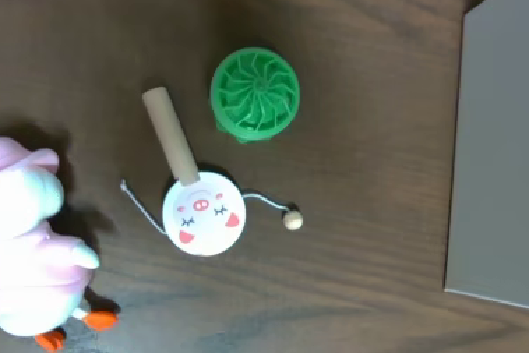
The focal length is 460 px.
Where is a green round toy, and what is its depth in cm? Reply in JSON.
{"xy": [254, 91], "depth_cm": 25.2}
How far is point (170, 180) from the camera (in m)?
0.276
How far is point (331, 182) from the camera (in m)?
0.290
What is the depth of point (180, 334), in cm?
27.9
